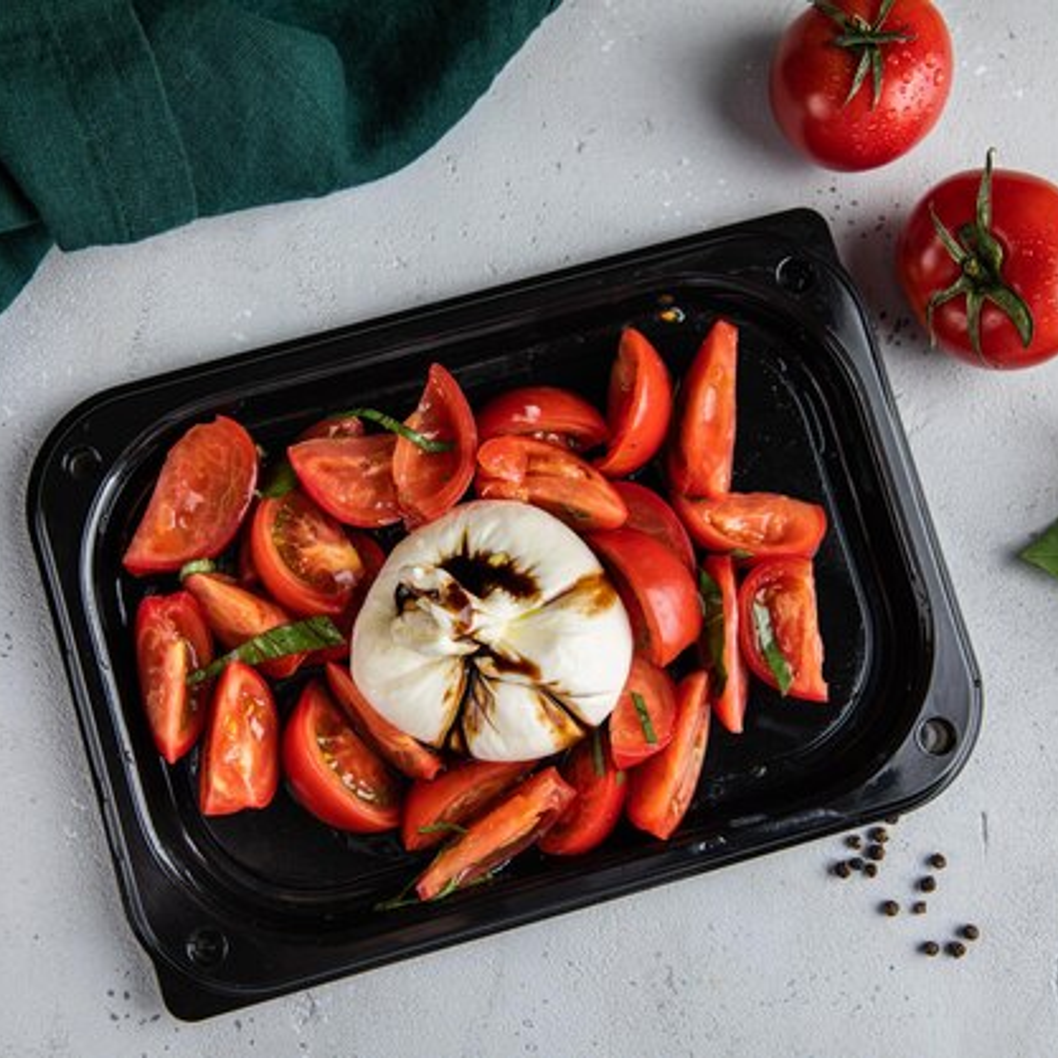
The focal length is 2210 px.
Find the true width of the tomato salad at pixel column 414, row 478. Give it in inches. 5.5in or so.
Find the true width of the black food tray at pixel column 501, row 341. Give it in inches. 7.0in or so.
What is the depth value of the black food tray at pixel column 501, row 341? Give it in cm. About 64.2cm from the camera.
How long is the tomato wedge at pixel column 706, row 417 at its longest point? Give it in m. It's about 0.050m long.
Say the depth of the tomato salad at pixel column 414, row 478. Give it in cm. It's about 62.2cm away.
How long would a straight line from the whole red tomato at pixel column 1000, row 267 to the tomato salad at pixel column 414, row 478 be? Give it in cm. Just about 17.4cm.
